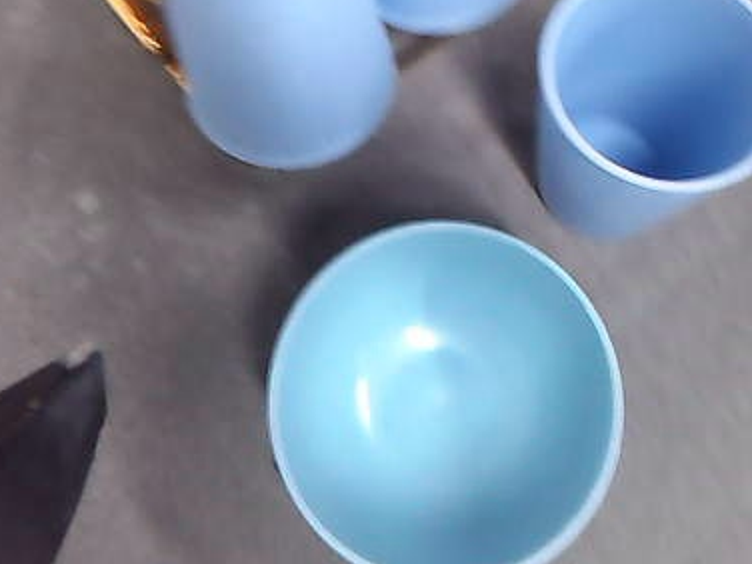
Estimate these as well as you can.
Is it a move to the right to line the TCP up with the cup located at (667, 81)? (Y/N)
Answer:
Y
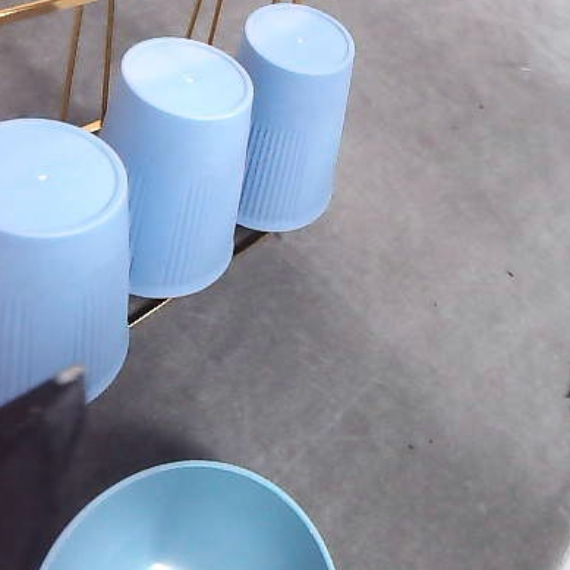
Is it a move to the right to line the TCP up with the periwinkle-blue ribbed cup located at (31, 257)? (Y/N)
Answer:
N
